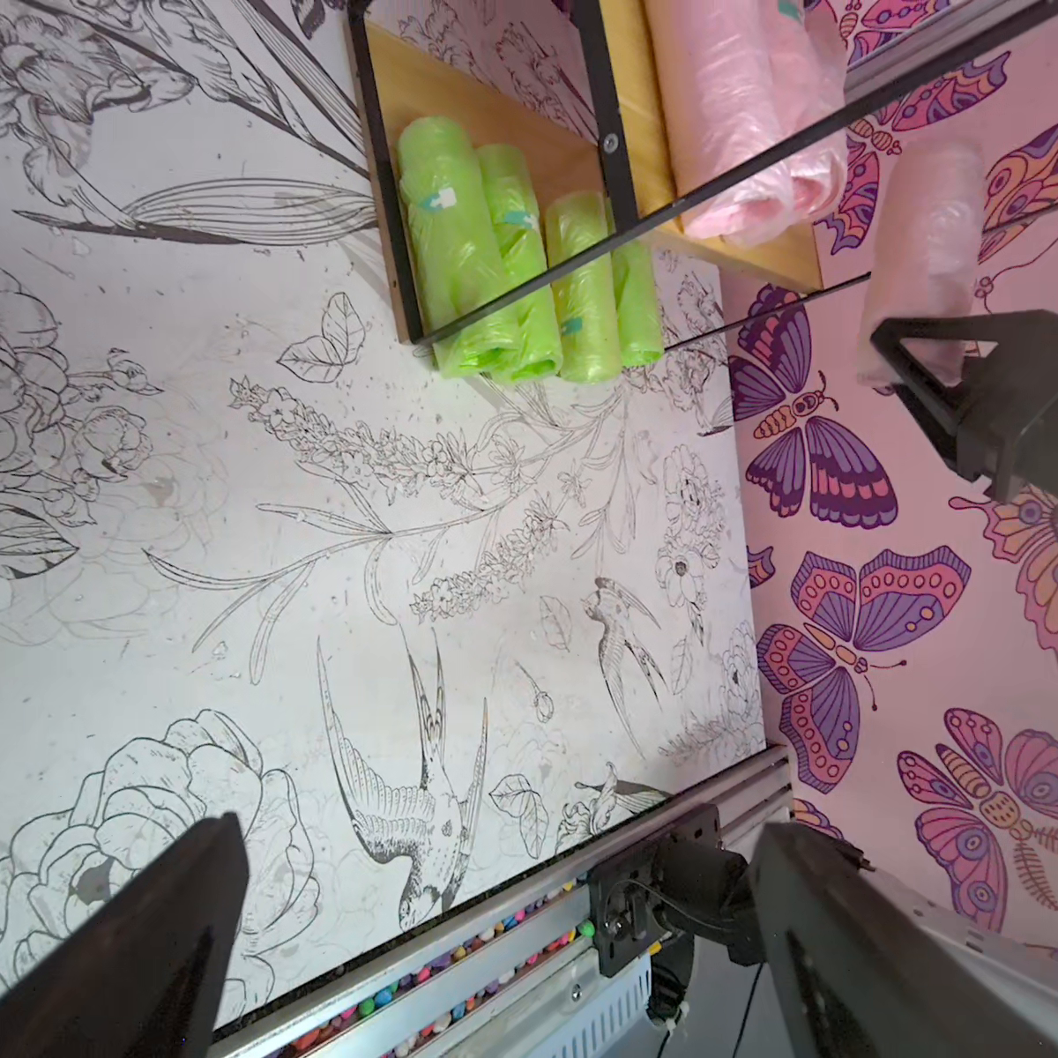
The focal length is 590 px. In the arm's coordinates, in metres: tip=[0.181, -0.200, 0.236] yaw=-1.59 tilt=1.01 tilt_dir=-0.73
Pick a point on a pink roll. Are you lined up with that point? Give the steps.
Pink roll: pixel (711, 90)
Spot straight below the gripper: (113, 739)
Offset right in the image ≈ 0.160 m
Offset up in the image ≈ 0.277 m
Image right, in the arm's axes = (cos(yaw), sin(yaw)) = (cos(-1.59), sin(-1.59)) = (-0.019, -1.000)
Image up, in the arm's axes = (-sin(yaw), cos(yaw)) = (1.000, -0.019)
Move = offset right × image right + offset up × image up = 0.160 × (-0.019, -1.000) + 0.277 × (1.000, -0.019) = (0.274, -0.165) m
Goal = tip + move = (0.181, -0.200) + (0.274, -0.165) = (0.455, -0.365) m
Distance to move = √(0.274² + (-0.165)²) = 0.320 m
Lined up (within 0.02 m)? 0.320 ≥ 0.02, so no
